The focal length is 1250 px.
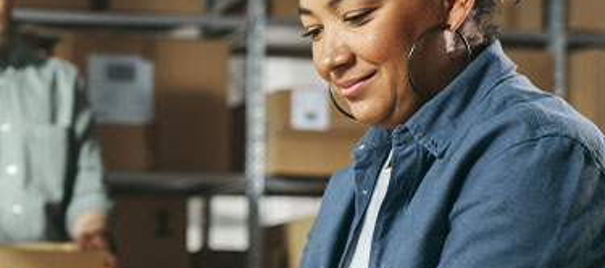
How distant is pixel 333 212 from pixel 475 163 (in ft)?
0.98

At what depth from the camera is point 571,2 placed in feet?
13.2

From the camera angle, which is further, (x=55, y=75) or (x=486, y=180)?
(x=55, y=75)

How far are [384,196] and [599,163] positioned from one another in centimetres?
24

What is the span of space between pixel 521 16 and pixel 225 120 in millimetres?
985

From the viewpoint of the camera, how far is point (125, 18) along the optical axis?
3687mm

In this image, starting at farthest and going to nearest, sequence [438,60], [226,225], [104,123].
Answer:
[226,225] → [104,123] → [438,60]

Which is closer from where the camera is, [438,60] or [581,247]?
[581,247]

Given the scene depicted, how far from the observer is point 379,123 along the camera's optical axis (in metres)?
1.29

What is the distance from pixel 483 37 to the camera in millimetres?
1293

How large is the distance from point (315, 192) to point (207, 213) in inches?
17.1

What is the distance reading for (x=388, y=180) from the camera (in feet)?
4.30

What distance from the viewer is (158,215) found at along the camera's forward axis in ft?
12.0

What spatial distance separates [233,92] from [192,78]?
1.14 meters

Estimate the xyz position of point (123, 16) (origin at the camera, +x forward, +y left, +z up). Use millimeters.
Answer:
(3679, 529, 347)

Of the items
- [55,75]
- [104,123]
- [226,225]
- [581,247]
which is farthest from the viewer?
[226,225]

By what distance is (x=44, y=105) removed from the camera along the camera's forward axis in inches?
117

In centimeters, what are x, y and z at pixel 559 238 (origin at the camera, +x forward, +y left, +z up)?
(105, -21, -9)

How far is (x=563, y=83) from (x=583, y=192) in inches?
118

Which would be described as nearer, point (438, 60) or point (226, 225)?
point (438, 60)

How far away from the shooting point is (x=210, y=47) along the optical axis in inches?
147

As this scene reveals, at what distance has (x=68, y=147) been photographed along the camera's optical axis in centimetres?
295

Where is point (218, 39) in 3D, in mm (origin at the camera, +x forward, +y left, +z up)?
(3960, 266, 299)
